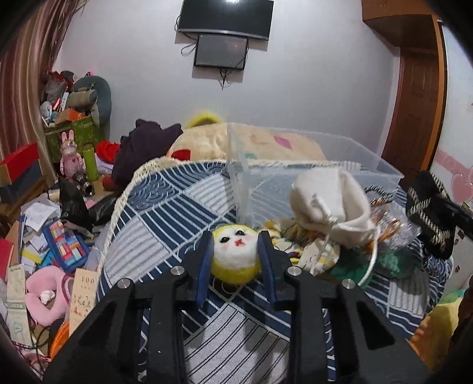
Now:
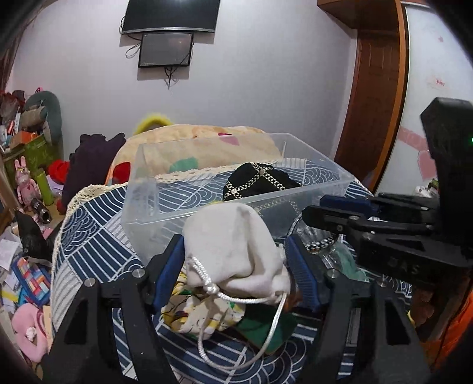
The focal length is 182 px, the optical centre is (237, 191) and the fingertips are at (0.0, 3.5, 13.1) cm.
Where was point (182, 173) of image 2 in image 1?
[254, 161]
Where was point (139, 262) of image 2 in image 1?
[226, 223]
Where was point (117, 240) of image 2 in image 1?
[200, 204]
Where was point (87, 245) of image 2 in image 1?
[164, 205]
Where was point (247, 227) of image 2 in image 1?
[344, 186]
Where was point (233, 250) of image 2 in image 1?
[337, 200]
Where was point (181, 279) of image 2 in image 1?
[275, 233]
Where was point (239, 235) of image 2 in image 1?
[339, 190]
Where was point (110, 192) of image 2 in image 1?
[187, 164]
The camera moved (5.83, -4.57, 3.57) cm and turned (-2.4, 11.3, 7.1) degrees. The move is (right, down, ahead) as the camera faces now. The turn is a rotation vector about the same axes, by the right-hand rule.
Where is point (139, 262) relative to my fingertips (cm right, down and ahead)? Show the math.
Same point in image 1: (226, 223)
Lens distortion: too large to triangulate
Depth by eye ~ 16.8 cm
Right of the camera ~ -10.7 cm
Down from the camera ~ 7.7 cm
Offset = (right, down, depth) - fingertips = (-10.7, 7.7, 16.8) - (0.0, 3.5, 13.1) = (-10.7, 4.2, 3.7) cm
If I closed now, would that point be between the fingertips? no
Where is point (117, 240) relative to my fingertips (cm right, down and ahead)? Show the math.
Same point in image 1: (200, 204)
Lens distortion: too large to triangulate
Depth by eye ~ 18.3 cm
Right of the camera ~ -14.7 cm
Down from the camera ~ 6.1 cm
Offset = (right, down, depth) - fingertips = (-14.7, 6.1, 18.3) - (0.0, 3.5, 13.1) = (-14.7, 2.6, 5.2) cm
If I closed now, would that point be between the fingertips? no
